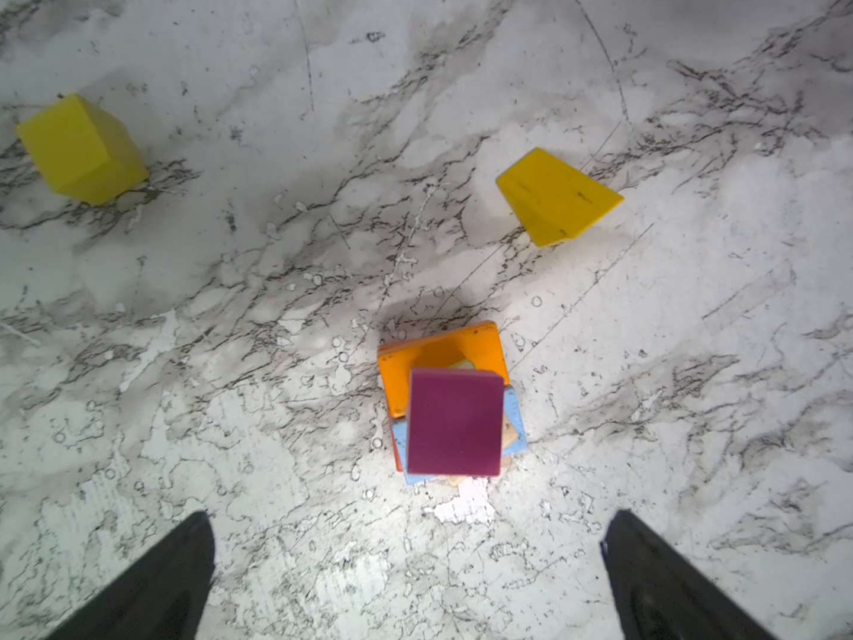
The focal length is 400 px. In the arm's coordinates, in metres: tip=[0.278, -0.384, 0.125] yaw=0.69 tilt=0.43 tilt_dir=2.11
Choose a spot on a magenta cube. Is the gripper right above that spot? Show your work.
Magenta cube: at (455, 414)
Spot straight below the gripper: (388, 418)
Error right in the image ≈ 0.019 m
Error up in the image ≈ 0.020 m
Image right, in the arm's axes = (cos(yaw), sin(yaw)) = (cos(0.69), sin(0.69)) = (0.771, 0.637)
Image up, in the arm's axes = (-sin(yaw), cos(yaw)) = (-0.637, 0.771)
Move = error right * image right + error up * image up = 0.019 * (0.771, 0.637) + 0.020 * (-0.637, 0.771) = (0.002, 0.028) m
New position = tip + move = (0.278, -0.384) + (0.002, 0.028) = (0.280, -0.356) m
Length of the move = sqrt(0.002^2 + 0.028^2) = 0.028 m
Lined up (within 0.02 m)? 0.028 >= 0.02, so no
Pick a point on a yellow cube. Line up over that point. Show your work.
Yellow cube: at (76, 140)
Spot straight below the gripper: (388, 418)
Error right in the image ≈ -0.134 m
Error up in the image ≈ 0.117 m
Image right, in the arm's axes = (cos(yaw), sin(yaw)) = (cos(0.69), sin(0.69)) = (0.771, 0.637)
Image up, in the arm's axes = (-sin(yaw), cos(yaw)) = (-0.637, 0.771)
Move = error right * image right + error up * image up = -0.134 * (0.771, 0.637) + 0.117 * (-0.637, 0.771) = (-0.178, 0.005) m
New position = tip + move = (0.278, -0.384) + (-0.178, 0.005) = (0.100, -0.379) m
Length of the move = sqrt((-0.178)^2 + 0.005^2) = 0.178 m
Lined up to begin with (within 0.02 m)? 0.178 >= 0.02, so no
